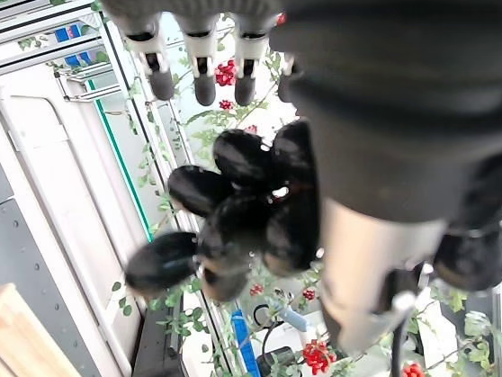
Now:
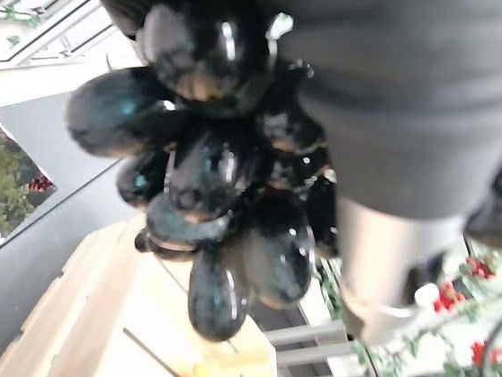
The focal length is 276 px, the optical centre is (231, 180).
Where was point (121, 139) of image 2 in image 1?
moved
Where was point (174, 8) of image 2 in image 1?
moved
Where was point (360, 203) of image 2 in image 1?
on the gripper
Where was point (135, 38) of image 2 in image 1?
on the gripper
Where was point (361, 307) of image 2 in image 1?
on the gripper
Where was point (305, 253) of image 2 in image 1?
moved
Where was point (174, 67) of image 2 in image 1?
moved
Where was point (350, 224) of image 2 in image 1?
on the gripper
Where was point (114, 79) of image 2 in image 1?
moved
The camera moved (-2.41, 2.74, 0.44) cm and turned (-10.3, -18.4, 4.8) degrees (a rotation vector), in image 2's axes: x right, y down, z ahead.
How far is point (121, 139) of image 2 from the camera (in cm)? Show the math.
Match in image 1: it moved, so can't triangulate
Depth ≈ 7.7 cm
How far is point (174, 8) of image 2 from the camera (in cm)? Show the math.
Match in image 1: it moved, so can't triangulate
Depth ≈ 6.0 cm
